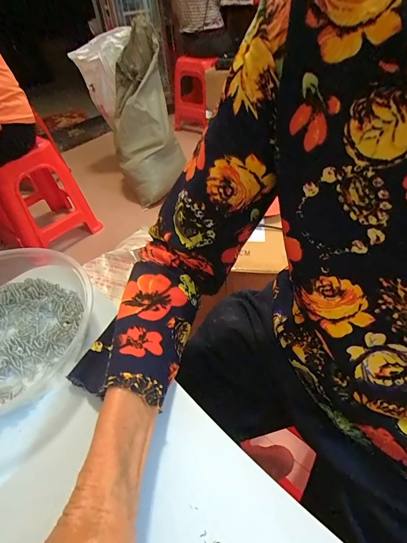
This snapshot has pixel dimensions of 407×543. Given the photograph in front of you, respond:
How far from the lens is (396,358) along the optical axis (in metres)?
0.253

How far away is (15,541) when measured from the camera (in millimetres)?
206

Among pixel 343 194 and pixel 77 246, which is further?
pixel 77 246

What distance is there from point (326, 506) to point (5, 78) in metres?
1.446

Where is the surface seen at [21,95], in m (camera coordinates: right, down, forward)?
(-0.677, -0.653, 1.126)

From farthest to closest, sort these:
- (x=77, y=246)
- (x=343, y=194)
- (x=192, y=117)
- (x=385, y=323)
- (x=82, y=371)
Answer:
(x=192, y=117) → (x=77, y=246) → (x=82, y=371) → (x=385, y=323) → (x=343, y=194)

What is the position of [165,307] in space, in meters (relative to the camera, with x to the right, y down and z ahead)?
(-0.035, 0.033, 0.276)

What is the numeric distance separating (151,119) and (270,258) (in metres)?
1.266

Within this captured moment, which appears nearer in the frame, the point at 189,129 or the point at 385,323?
the point at 385,323

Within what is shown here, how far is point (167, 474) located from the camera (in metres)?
0.225

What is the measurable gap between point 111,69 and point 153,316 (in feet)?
5.778

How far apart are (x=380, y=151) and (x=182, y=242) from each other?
0.578 feet

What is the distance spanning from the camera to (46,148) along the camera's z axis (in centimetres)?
132.2

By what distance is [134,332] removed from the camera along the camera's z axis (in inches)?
9.86

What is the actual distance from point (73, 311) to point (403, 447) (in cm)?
35.5

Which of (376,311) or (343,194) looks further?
(376,311)

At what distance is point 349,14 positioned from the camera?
7.02 inches

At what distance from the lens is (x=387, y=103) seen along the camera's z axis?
175 millimetres

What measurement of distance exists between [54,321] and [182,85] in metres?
2.634

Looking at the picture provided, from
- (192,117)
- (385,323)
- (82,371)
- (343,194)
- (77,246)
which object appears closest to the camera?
(343,194)

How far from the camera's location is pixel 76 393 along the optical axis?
0.272 metres

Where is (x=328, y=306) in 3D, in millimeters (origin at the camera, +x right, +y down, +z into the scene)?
(113, 32, 275)

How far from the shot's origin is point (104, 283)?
1.091m
